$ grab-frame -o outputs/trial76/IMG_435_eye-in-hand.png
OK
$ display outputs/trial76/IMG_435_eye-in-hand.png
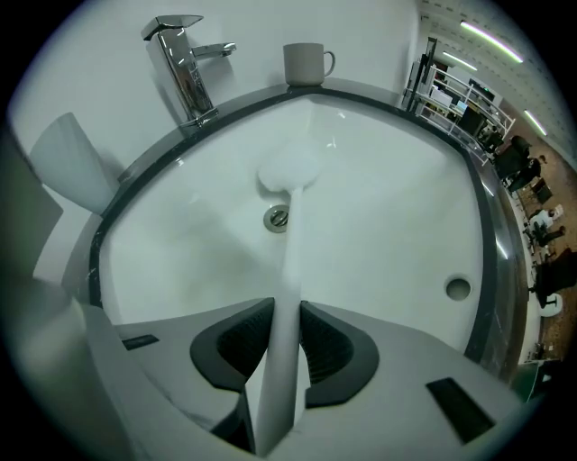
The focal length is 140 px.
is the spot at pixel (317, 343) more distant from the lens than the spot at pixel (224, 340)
yep

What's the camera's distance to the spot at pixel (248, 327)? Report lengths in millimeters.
68mm

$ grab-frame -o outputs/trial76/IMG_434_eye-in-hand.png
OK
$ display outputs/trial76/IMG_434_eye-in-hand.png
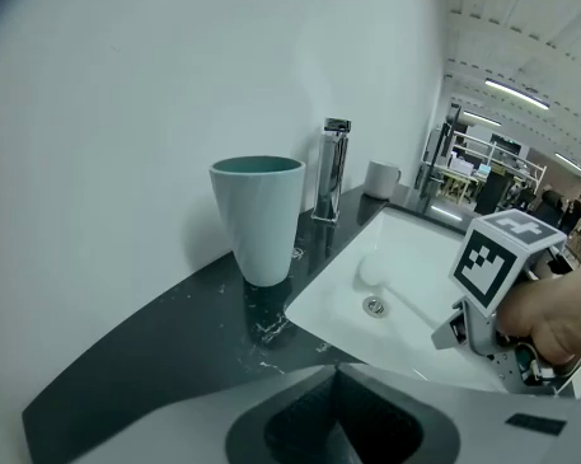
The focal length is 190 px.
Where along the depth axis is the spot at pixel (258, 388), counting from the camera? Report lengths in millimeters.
68mm

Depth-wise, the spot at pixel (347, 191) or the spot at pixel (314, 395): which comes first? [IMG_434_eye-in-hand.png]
the spot at pixel (314, 395)

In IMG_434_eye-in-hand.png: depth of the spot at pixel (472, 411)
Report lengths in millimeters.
26mm

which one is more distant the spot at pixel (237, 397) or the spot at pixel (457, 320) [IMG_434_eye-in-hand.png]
the spot at pixel (457, 320)

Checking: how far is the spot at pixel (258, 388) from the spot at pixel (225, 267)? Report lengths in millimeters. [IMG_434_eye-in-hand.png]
227mm

